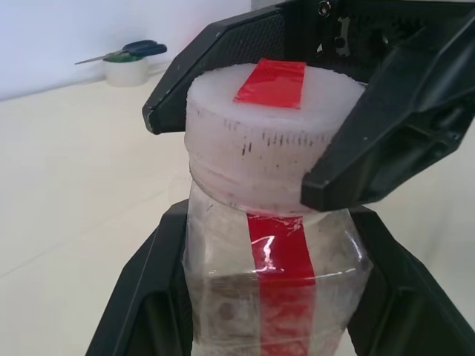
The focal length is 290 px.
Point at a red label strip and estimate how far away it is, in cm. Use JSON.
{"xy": [284, 268], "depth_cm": 5.9}
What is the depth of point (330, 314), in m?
0.064
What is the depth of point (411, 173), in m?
0.061
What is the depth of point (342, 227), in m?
0.067
